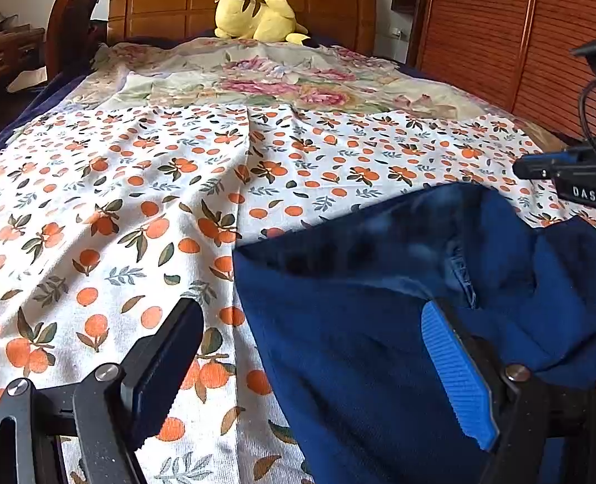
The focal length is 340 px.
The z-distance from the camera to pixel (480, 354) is 0.080 m.
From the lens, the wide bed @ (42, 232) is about 0.293 m away.
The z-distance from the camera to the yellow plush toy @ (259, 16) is 1.291 m.
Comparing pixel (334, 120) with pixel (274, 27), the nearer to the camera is pixel (334, 120).
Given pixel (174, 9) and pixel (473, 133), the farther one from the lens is pixel (174, 9).
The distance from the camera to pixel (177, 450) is 0.158 m.
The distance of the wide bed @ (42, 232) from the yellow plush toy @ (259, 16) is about 1.416 m.
